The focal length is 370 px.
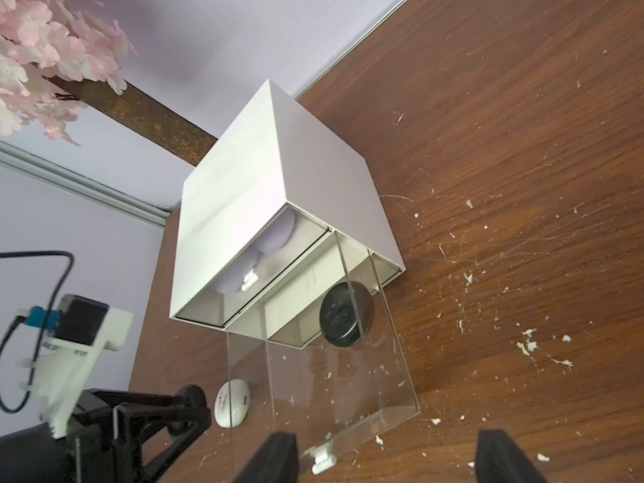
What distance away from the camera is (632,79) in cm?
25.4

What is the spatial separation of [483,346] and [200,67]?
2.014ft

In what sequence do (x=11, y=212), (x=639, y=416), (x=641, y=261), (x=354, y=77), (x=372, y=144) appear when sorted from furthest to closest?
(x=11, y=212)
(x=354, y=77)
(x=372, y=144)
(x=641, y=261)
(x=639, y=416)

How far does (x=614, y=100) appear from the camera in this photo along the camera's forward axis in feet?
0.849

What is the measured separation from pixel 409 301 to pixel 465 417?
0.342 ft

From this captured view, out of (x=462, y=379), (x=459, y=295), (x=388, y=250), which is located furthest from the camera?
(x=388, y=250)

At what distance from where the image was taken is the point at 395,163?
1.367 ft

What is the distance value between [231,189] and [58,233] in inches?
26.59

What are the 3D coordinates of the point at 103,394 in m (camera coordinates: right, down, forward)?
(-0.173, 0.115, 0.322)

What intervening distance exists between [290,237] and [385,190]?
0.153 metres

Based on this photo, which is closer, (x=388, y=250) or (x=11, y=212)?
(x=388, y=250)

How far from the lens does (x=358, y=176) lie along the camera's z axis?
41.2cm

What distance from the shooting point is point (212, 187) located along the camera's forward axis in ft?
1.227

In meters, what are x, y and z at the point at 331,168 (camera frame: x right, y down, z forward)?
(0.013, -0.068, 0.370)

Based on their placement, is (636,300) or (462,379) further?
(462,379)

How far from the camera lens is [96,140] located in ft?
2.661

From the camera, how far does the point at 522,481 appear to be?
0.069 metres

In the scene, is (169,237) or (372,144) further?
(169,237)

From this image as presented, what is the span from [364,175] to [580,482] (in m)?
0.324

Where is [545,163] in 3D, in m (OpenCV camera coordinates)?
(0.185, -0.060, 0.283)

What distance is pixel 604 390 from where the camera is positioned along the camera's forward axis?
0.668ft

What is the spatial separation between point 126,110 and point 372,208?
0.382 meters

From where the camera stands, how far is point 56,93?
510mm
